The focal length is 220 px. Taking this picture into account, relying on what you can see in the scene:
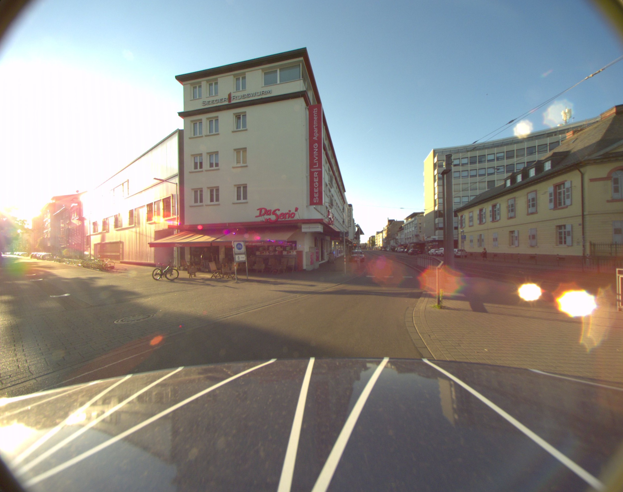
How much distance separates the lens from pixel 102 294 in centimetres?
962

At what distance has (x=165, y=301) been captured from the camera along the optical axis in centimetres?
779

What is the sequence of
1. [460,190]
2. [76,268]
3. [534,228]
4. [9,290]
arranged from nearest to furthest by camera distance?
[9,290]
[76,268]
[534,228]
[460,190]

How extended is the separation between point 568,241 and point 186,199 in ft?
114

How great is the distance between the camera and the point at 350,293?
27.4 ft

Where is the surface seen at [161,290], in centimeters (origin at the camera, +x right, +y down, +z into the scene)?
(-698, 194, 1011)

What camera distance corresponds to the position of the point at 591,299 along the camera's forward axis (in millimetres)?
6636

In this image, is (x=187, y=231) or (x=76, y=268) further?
(x=76, y=268)

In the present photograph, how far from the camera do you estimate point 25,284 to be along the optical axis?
1304 cm

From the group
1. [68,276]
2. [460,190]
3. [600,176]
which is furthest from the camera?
[460,190]

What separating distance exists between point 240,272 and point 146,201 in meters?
15.0

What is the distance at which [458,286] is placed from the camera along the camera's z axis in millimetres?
8786

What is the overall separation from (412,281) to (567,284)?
5.84 m

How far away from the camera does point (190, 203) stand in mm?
17937

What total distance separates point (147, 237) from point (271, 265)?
16.8m

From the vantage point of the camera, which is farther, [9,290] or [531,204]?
[531,204]

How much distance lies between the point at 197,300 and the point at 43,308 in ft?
16.0

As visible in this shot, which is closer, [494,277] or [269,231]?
[494,277]

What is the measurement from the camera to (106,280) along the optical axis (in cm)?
1420

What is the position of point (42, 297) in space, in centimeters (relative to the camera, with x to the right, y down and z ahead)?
(-1142, 205, 924)

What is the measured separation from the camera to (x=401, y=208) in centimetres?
2330

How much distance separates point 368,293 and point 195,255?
15.7 m

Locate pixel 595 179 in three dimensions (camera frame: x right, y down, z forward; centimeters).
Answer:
(2408, -585, 1860)
